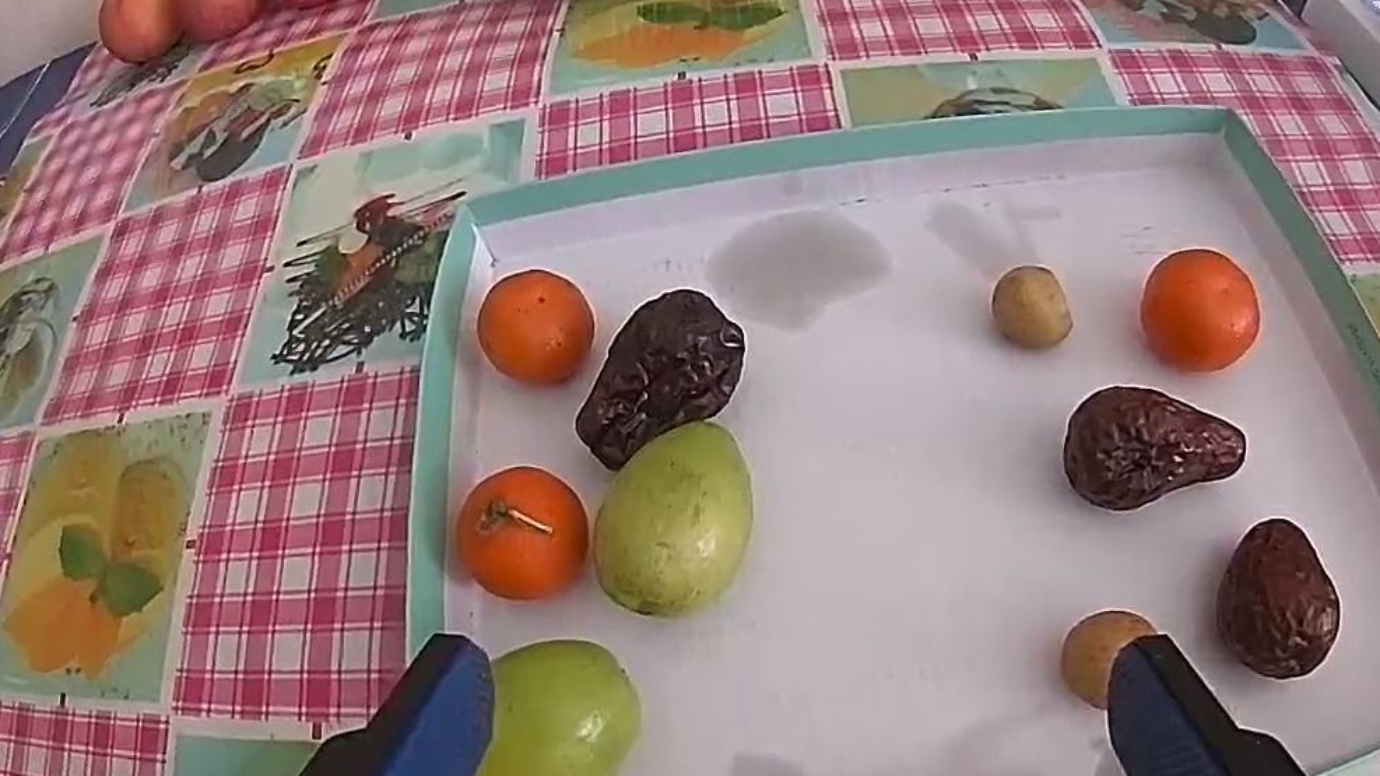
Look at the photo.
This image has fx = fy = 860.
Prompt: Picture a shutter sliding down over the image from the top. Which gets covered first: the dark wrinkled fruit near (x=677, y=357) or the green fruit near (x=677, y=509)?
Response: the dark wrinkled fruit

Prompt: A tally swapped the sizes of the two items. Which item, the green fruit near (x=677, y=509) or the white tray near (x=864, y=723), did it record as the small one?
Response: the white tray

Prompt: Would it be a mistake to say the white tray near (x=864, y=723) is smaller than the green fruit near (x=677, y=509)?
Response: yes

